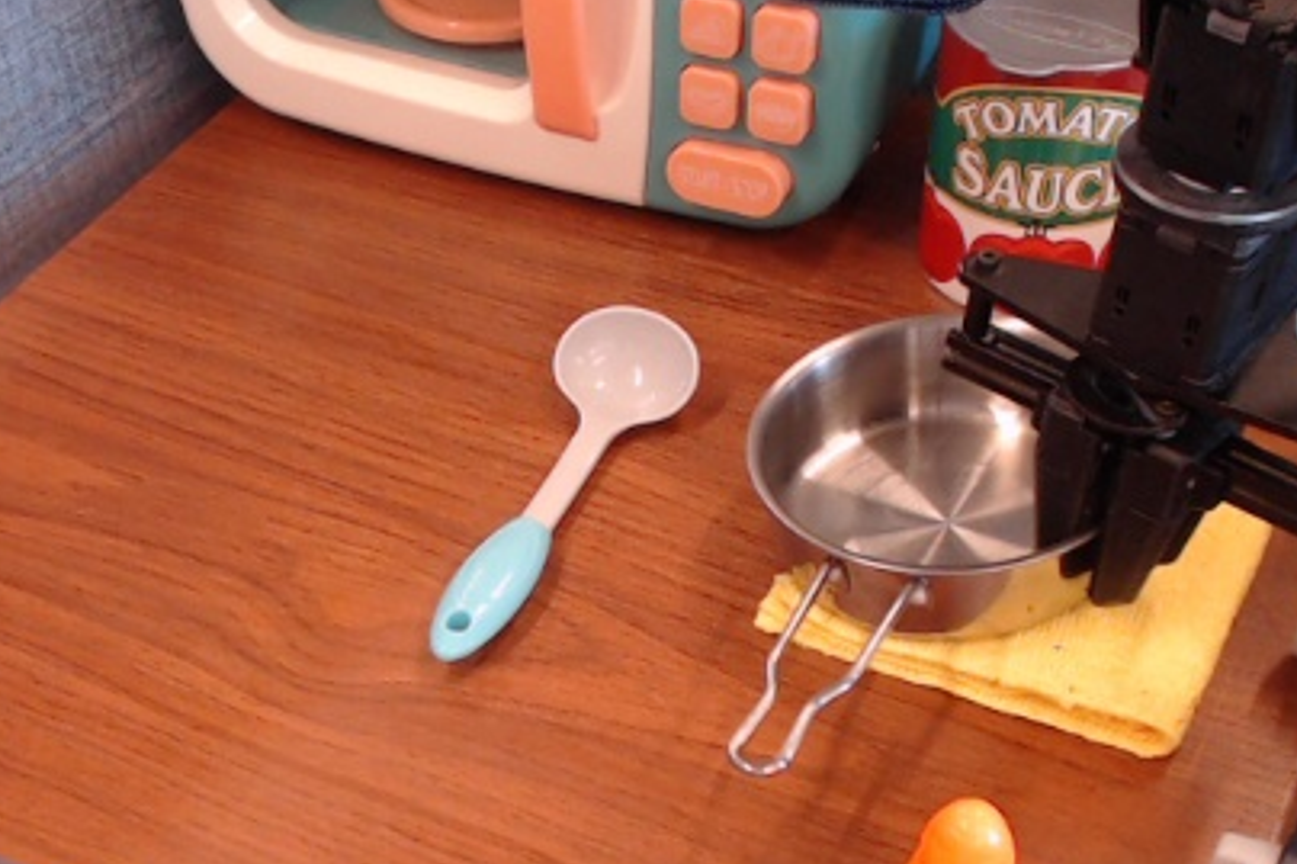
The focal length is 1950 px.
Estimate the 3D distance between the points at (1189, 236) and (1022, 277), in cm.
5.3
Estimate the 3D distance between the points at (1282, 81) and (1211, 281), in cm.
4.5
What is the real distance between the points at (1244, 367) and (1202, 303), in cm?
2.6
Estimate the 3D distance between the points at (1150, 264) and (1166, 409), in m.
0.044
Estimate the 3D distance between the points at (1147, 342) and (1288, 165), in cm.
4.7
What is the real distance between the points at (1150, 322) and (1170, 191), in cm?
3.5
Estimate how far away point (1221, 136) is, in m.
0.375
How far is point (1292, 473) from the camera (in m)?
0.420
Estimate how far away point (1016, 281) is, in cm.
43.8
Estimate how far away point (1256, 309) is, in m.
0.411
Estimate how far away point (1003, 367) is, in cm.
45.3
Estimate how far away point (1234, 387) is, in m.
0.412
